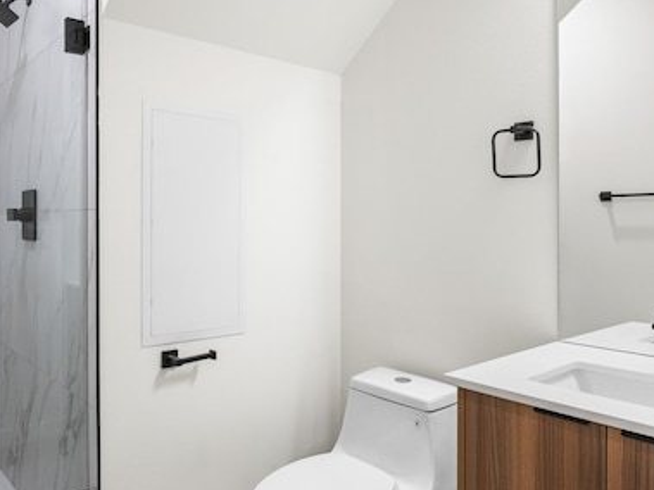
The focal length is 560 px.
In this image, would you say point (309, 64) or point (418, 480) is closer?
point (418, 480)

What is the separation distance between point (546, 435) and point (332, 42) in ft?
5.17

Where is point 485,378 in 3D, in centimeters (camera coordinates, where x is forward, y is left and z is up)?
(140, -37, -31)

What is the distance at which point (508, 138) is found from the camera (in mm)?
1874

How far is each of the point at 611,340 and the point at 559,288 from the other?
0.19 metres

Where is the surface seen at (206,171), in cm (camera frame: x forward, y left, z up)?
(194, 43, 26)

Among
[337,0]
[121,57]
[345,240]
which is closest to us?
[121,57]

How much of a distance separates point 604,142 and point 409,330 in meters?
0.92

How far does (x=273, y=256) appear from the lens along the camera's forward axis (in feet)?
7.16

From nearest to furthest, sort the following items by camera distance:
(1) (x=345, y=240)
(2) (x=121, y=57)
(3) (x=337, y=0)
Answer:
(2) (x=121, y=57) < (3) (x=337, y=0) < (1) (x=345, y=240)

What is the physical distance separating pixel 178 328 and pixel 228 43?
1.03m

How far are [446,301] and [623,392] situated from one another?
655mm

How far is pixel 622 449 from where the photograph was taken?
115 cm

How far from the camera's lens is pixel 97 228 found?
5.52 feet

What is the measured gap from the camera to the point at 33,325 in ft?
6.16

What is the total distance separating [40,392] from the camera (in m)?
1.88

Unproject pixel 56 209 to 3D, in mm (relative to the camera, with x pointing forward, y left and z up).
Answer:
(1818, 923, 121)

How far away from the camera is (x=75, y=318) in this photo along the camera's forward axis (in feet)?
5.83

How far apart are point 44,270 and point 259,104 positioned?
3.23ft

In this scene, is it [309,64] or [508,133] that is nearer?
[508,133]

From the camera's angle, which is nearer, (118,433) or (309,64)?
(118,433)

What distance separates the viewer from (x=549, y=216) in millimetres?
1799

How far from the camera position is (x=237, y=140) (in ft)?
6.65
